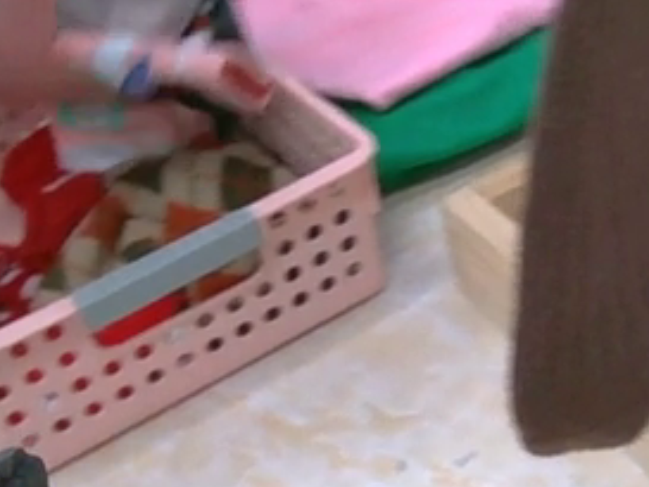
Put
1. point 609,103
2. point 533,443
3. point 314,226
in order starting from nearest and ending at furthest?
point 609,103
point 533,443
point 314,226

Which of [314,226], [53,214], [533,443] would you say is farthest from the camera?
[53,214]

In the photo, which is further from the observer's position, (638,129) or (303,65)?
(303,65)

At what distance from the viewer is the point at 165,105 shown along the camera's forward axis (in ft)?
1.619

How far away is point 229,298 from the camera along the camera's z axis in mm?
445

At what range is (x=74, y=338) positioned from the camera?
41.6 centimetres

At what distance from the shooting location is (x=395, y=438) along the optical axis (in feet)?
1.379

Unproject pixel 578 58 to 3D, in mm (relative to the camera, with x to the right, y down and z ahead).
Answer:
(38, -28, 155)

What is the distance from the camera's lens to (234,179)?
0.512 metres

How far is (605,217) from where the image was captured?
6.75 inches

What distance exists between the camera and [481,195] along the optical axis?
1.487 ft

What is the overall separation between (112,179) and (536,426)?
0.383 m

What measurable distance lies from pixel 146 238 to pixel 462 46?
0.215 m

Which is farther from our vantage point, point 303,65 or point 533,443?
point 303,65

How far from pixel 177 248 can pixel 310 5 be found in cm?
29.9

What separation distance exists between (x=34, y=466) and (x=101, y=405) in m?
0.307

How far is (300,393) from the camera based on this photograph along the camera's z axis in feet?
1.493

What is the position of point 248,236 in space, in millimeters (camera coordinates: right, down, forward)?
(-30, -2, 422)

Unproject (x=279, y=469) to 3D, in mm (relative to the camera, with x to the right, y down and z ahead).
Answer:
(-18, 94, 422)

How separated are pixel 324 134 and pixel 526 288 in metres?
0.319

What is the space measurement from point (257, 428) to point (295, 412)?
0.018 metres

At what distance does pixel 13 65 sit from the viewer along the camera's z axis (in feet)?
1.444

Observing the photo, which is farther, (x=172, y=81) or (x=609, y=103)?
(x=172, y=81)
